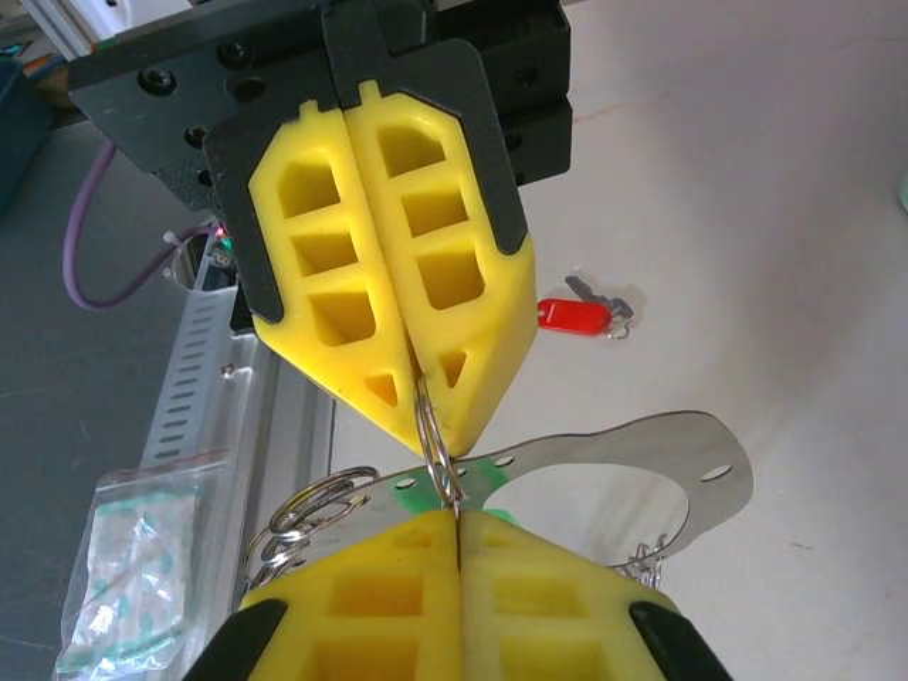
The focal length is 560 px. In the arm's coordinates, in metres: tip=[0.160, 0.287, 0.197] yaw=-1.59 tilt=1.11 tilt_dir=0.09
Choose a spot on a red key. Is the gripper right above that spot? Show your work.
Red key: at (575, 315)
Where the gripper would land: (543, 665)
Offset right in the image ≈ 0.035 m
Offset up in the image ≈ 0.184 m
Image right, in the arm's axes = (cos(yaw), sin(yaw)) = (cos(-1.59), sin(-1.59)) = (-0.019, -1.000)
Image up, in the arm's axes = (-sin(yaw), cos(yaw)) = (1.000, -0.019)
Move = offset right * image right + offset up * image up = 0.035 * (-0.019, -1.000) + 0.184 * (1.000, -0.019) = (0.183, -0.038) m
Target = tip + move = (0.160, 0.287) + (0.183, -0.038) = (0.343, 0.249) m
Distance to move = sqrt(0.183^2 + (-0.038)^2) = 0.187 m
Lined up (within 0.02 m)? 0.187 >= 0.02, so no
